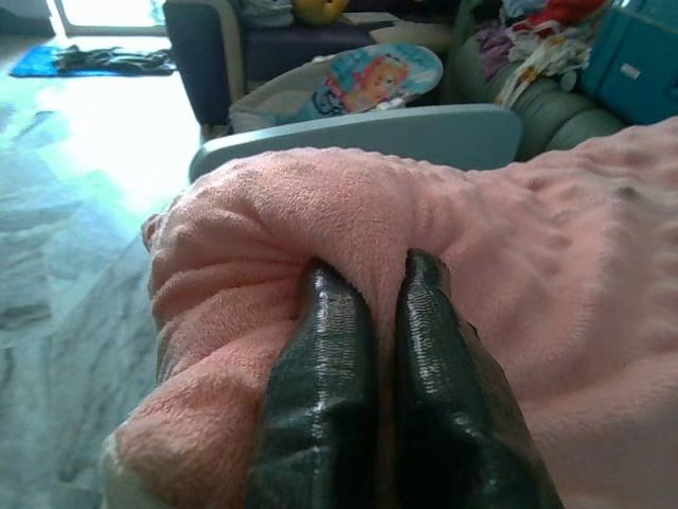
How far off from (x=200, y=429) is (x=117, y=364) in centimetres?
101.4

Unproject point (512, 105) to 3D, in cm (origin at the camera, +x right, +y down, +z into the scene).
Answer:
(45.4, -39.6, 115.0)

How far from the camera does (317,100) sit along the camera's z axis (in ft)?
4.695

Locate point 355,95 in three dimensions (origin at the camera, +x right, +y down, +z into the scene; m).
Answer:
(0.043, -0.519, 1.421)

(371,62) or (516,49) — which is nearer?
(516,49)

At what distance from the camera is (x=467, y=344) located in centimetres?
6.4

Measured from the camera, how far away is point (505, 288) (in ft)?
0.372

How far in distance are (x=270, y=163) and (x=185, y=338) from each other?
0.157ft

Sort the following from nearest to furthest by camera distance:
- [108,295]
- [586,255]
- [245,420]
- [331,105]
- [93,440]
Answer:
[245,420] < [586,255] < [93,440] < [108,295] < [331,105]

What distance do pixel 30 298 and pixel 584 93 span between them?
1.426 m

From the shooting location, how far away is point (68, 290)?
1066 mm

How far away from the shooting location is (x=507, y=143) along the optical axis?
1.625 feet

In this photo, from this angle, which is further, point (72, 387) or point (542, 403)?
point (72, 387)

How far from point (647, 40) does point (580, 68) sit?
19.0 centimetres

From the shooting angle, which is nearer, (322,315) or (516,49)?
(322,315)

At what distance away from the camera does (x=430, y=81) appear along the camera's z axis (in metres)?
1.293

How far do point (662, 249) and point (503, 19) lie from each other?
1384 millimetres

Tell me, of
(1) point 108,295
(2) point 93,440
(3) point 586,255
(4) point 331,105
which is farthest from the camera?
(4) point 331,105

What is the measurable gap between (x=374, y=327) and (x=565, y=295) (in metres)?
0.068

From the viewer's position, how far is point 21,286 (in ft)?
3.485

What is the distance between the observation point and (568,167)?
187mm

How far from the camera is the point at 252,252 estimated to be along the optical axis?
0.103m

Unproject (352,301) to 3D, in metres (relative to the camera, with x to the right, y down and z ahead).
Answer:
(0.002, 0.008, 0.073)
